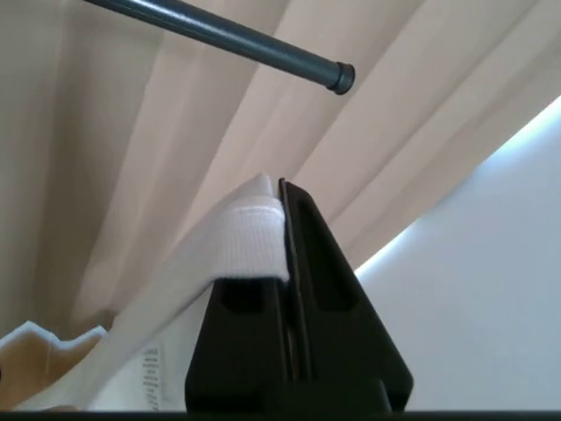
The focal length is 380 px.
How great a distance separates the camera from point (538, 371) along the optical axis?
0.80 metres

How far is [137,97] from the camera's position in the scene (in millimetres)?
574

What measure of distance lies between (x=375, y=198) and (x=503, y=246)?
28.5cm

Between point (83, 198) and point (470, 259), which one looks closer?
point (83, 198)

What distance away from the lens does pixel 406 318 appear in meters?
1.03

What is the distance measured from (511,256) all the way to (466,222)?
117 millimetres

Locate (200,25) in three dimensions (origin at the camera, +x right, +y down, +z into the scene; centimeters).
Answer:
(-5.3, -12.3, 24.6)

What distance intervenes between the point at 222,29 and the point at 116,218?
62.1 cm

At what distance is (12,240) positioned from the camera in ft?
2.51

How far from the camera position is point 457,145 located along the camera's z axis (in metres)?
0.82

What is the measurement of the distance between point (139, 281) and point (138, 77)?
23.94 inches

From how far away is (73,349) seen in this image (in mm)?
1152

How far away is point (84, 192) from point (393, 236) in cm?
79.0

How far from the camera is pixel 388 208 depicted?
0.96 meters

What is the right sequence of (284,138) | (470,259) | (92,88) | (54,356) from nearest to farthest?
1. (92,88)
2. (284,138)
3. (470,259)
4. (54,356)

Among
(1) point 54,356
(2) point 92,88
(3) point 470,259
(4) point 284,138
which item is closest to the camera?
(2) point 92,88

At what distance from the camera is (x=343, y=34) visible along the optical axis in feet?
1.85

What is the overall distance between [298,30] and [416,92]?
10.18 inches

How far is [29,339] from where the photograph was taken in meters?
1.10

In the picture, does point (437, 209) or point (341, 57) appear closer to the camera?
point (341, 57)

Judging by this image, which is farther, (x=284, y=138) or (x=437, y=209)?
(x=437, y=209)

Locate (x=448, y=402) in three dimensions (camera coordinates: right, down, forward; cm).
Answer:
(40.3, 46.3, 93.6)

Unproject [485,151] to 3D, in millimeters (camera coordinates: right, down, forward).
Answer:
(446, -129, 858)
